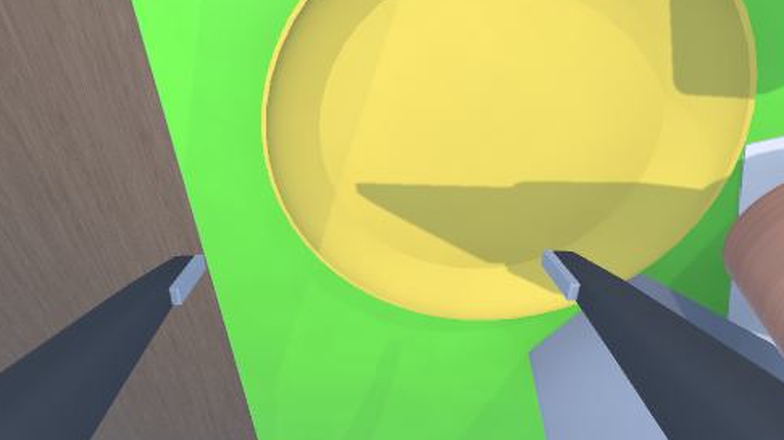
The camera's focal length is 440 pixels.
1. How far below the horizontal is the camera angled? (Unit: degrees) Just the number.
55
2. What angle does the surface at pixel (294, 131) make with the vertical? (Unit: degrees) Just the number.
53
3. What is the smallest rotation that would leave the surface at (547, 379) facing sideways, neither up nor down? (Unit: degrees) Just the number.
0
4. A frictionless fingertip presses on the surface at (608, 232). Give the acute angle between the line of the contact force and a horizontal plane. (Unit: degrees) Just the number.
58
